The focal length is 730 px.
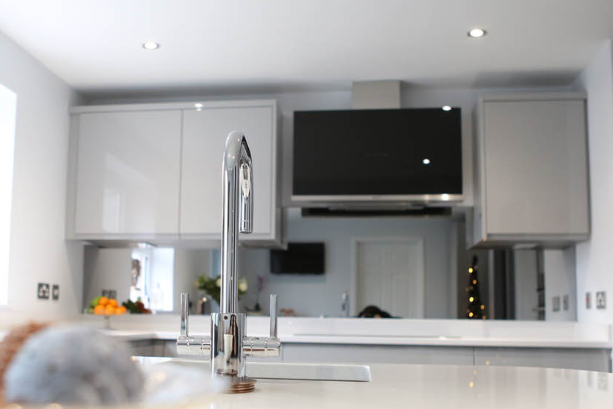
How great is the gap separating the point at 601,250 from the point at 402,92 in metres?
1.46

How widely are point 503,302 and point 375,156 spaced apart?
1.17m

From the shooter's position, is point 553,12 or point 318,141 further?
point 318,141

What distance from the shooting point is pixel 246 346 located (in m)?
1.19

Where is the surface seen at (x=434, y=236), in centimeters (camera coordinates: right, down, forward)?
(78, 20, 459)

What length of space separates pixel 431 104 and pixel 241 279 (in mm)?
1590

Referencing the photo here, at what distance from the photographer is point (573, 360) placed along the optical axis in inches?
147

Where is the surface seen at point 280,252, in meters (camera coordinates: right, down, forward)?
(-0.17, 0.30, 4.52)

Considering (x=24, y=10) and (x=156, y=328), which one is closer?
(x=24, y=10)

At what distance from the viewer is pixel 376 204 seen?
14.5 feet

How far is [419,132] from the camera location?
4.33 meters

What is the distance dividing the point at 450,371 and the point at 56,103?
3418 millimetres

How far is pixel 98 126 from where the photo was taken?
4480 millimetres

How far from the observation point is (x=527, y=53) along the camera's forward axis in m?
4.11

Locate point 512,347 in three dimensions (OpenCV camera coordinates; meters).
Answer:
(1.00, 0.71, 3.67)

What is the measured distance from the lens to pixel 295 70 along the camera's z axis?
14.0ft

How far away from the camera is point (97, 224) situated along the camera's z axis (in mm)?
4397

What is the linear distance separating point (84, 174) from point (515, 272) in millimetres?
2700

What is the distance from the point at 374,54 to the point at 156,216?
5.16 feet

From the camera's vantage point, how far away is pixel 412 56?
4108mm

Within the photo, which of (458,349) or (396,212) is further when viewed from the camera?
(396,212)
